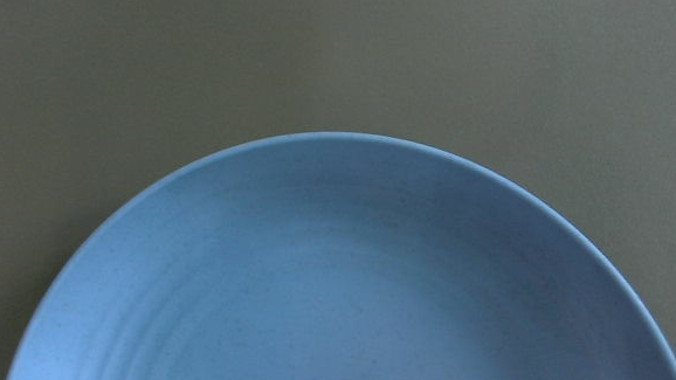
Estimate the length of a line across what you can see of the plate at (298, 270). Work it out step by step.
Actual span ≈ 19.6 cm
Edge pixels: (48, 291), (632, 291)
Apparent span = 632 - 48 = 584 px
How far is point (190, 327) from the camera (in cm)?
20.7
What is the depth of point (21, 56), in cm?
24.4
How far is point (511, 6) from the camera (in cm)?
21.4
